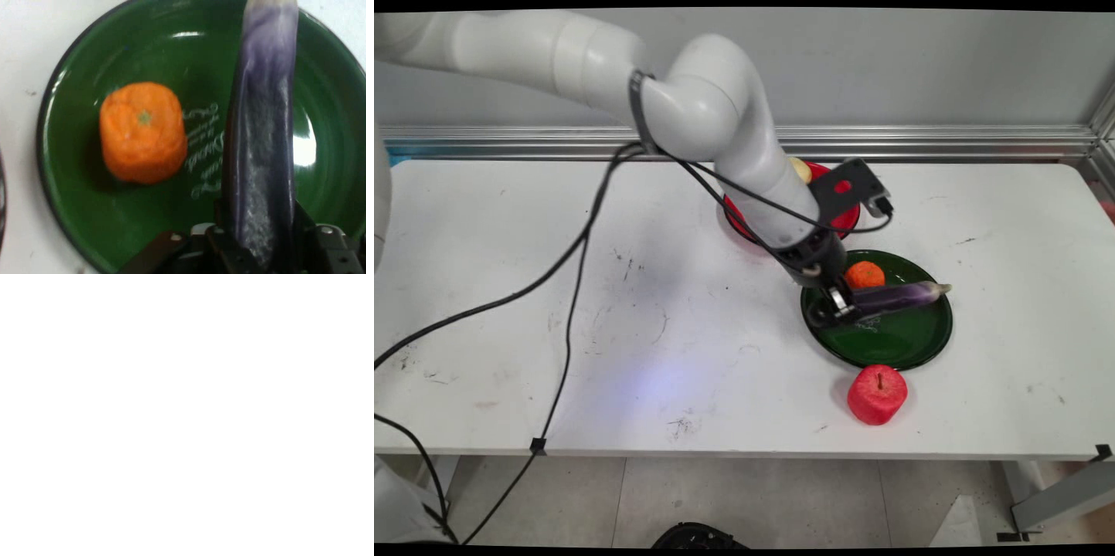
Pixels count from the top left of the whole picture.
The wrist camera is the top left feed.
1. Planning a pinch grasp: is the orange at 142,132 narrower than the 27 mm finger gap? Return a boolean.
false
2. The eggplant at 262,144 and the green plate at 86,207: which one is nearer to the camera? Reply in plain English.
Should be the eggplant.
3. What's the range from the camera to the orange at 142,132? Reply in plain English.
Somewhere near 218 mm.
